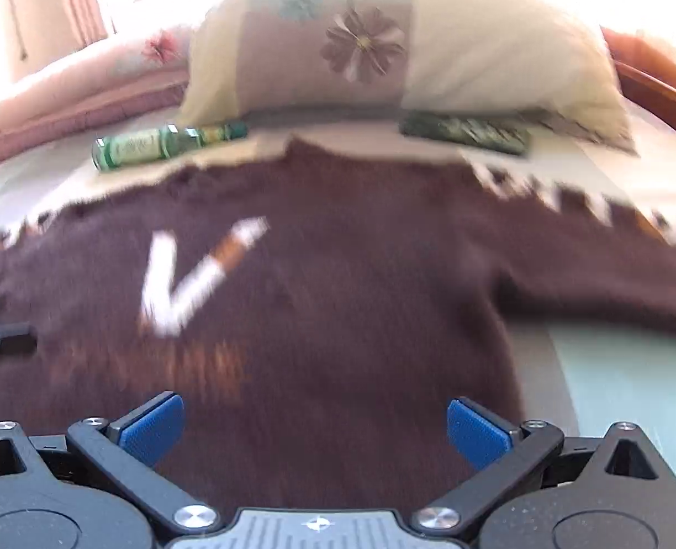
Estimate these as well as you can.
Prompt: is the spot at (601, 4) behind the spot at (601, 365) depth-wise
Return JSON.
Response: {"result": true}

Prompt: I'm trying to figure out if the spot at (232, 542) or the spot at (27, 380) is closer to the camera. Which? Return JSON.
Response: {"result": "spot at (232, 542)"}

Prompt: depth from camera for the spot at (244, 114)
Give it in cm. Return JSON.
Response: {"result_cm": 55.6}

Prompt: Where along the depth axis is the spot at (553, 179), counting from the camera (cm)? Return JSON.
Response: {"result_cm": 37.8}

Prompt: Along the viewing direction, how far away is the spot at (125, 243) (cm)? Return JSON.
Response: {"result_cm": 34.5}

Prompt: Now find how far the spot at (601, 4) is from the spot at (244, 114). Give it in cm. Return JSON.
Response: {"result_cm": 89.5}

